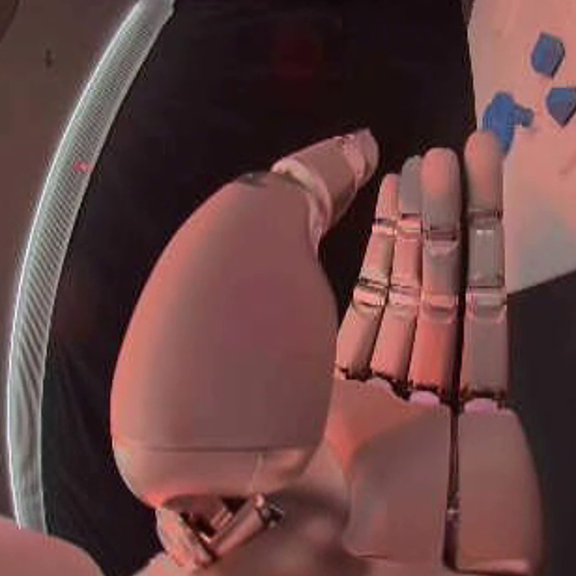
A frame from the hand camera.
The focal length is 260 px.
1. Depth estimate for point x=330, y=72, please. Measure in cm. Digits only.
87.1
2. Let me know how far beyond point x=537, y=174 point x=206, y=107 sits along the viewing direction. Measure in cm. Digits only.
93.9
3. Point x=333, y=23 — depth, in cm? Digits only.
88.6
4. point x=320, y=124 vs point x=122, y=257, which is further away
point x=122, y=257
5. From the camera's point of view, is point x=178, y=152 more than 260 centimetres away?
No.
